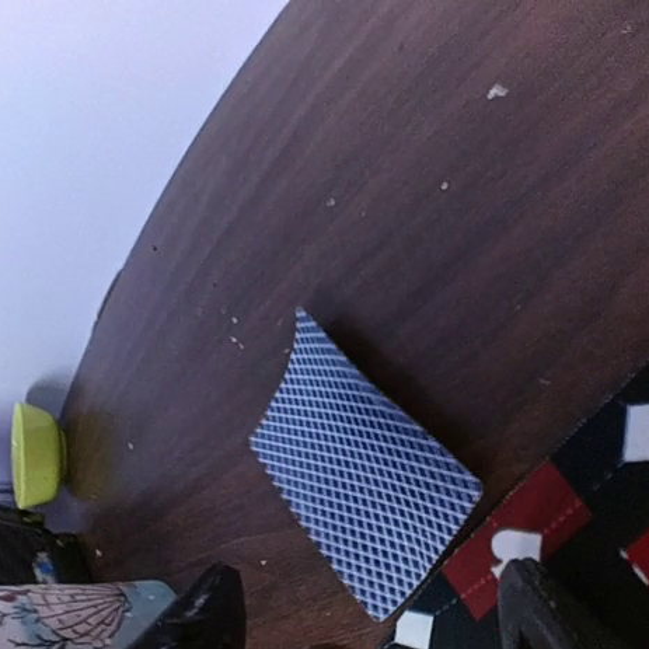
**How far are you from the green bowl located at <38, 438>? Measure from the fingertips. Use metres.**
Around 0.429 m to the green bowl located at <38, 438>.

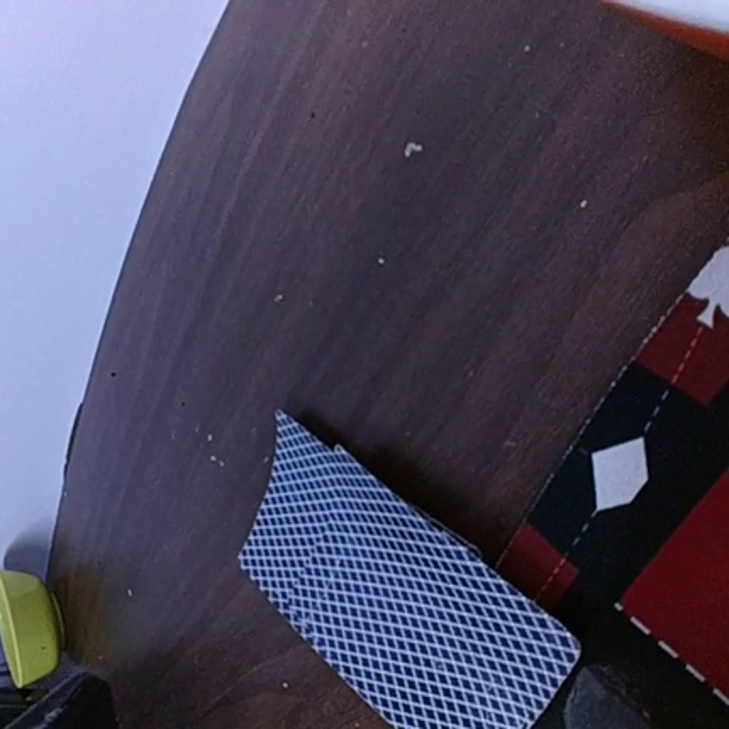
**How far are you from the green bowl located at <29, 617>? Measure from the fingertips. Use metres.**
Around 0.436 m to the green bowl located at <29, 617>.

